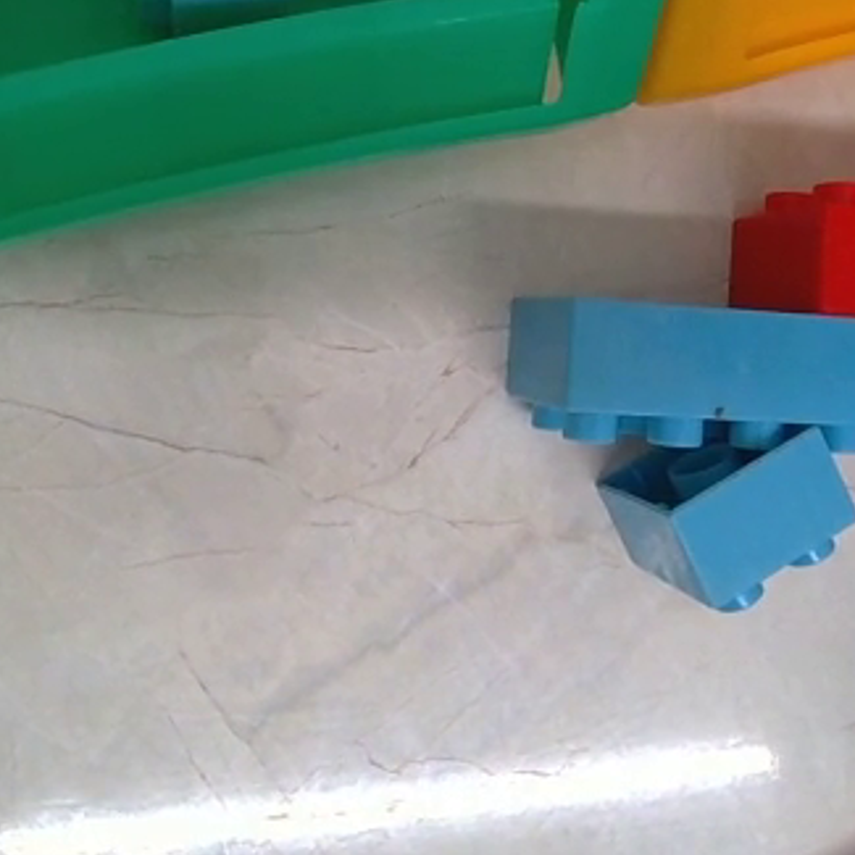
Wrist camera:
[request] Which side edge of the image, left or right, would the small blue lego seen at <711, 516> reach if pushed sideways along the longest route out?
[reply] left
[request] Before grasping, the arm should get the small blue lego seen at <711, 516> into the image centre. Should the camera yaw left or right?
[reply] right
